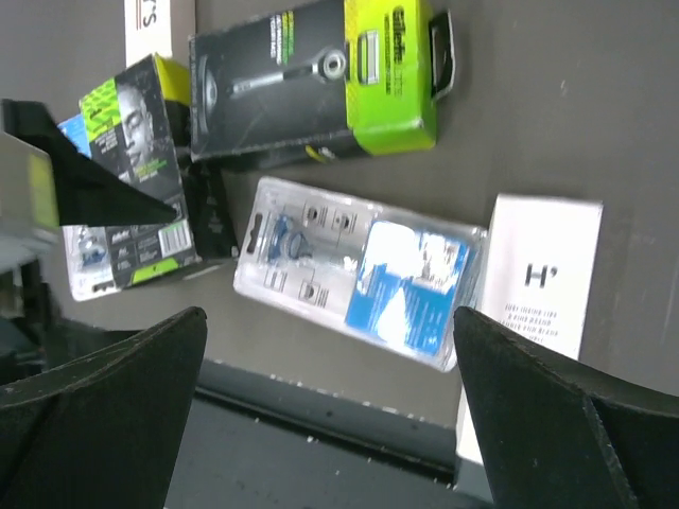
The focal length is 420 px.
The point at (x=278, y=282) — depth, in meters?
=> 0.352 meters
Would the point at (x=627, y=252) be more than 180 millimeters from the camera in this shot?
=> yes
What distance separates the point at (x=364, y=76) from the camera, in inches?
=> 10.5 inches
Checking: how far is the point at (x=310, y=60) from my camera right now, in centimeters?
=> 28.2 centimeters
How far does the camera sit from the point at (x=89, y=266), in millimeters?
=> 444 millimeters
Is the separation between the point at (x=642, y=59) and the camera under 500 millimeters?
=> yes
